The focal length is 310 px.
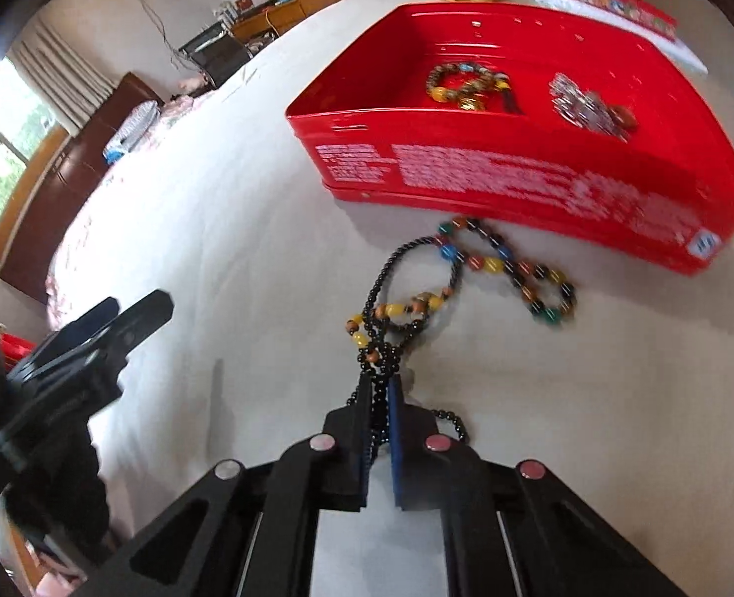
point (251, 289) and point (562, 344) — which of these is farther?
point (251, 289)

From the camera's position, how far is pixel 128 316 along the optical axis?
0.123m

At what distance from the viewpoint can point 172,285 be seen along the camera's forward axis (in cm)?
21.3

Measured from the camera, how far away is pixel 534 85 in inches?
7.32

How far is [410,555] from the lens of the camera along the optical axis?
98 millimetres

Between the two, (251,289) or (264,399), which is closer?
(264,399)

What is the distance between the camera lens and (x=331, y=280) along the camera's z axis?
165 mm

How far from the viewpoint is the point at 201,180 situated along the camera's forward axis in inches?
10.46

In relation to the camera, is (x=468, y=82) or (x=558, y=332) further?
(x=468, y=82)

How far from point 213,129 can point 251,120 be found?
79 millimetres

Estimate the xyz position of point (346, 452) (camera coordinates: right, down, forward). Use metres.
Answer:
(-0.006, 0.042, 0.076)

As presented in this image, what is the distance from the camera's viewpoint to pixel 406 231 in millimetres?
162

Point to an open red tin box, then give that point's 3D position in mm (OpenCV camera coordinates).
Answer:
(527,179), at (67, -51, 108)

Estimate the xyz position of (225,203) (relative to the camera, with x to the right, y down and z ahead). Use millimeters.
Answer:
(-120, -80, 229)

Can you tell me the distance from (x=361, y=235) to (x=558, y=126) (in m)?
0.118

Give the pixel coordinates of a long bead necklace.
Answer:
(483, 262)

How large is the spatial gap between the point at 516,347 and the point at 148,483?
259 mm

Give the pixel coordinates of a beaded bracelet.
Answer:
(465, 86)

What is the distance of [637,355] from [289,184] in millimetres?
242

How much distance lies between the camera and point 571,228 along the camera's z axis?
120 mm
